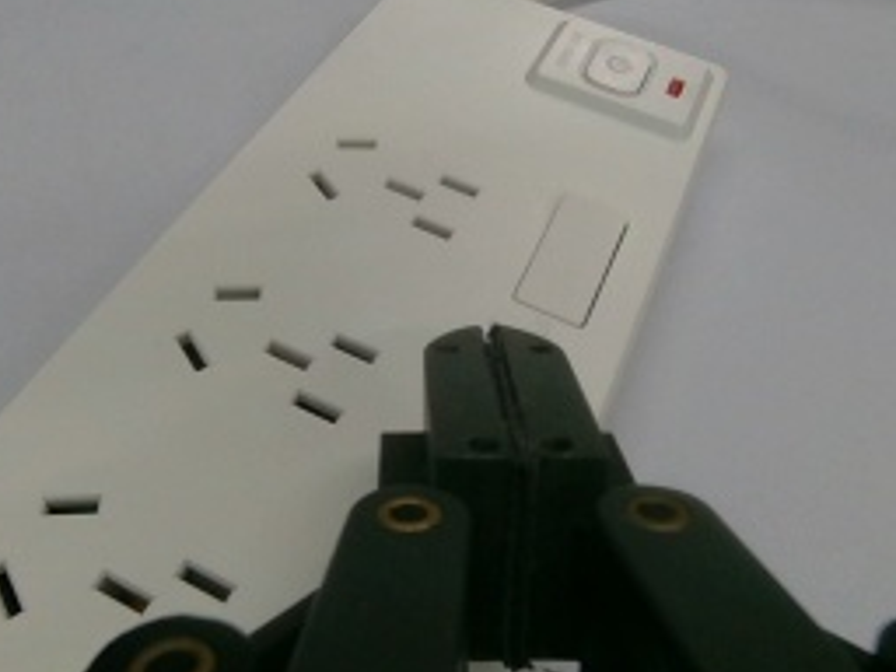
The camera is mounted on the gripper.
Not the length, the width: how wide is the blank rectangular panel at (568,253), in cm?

Approximately 1.4 centimetres.

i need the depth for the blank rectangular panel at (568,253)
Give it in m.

0.145 metres or so.

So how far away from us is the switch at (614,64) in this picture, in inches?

Its depth is about 6.9 inches.

